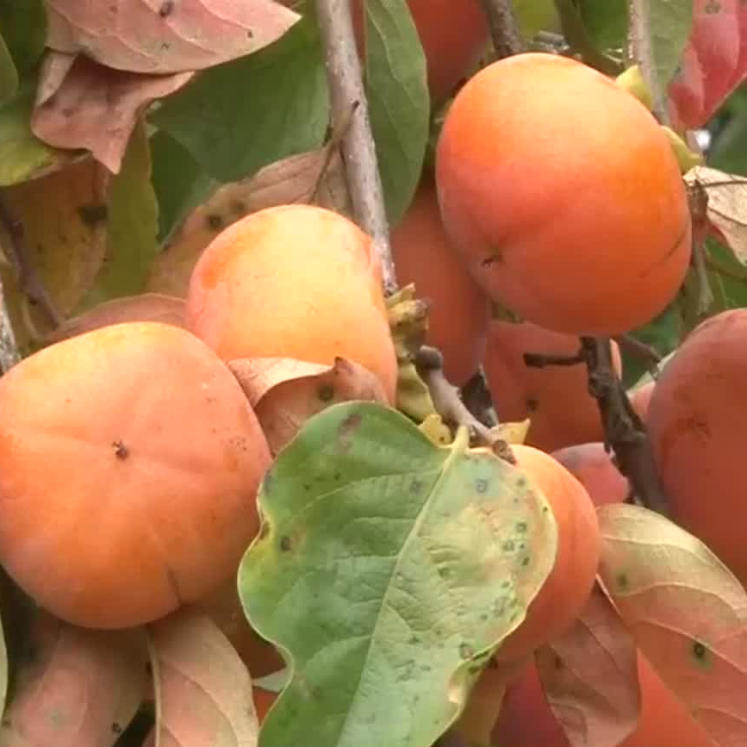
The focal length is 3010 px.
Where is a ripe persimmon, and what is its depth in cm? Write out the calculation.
Position in the image: (118, 476)
Edges: (65, 618), (175, 326)
Span in the image = √((175 − 65)² + (618 − 326)²) = 312 px
Actual span ≈ 6.8 cm
Depth = focal length × actual span ÷ span in the image = 3010 × 6.8 ÷ 312 = 65.6 cm
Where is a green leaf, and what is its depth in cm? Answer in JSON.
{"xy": [380, 598], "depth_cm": 65.9}
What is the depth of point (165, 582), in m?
0.667
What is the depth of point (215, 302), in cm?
70.2
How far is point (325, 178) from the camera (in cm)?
78.1
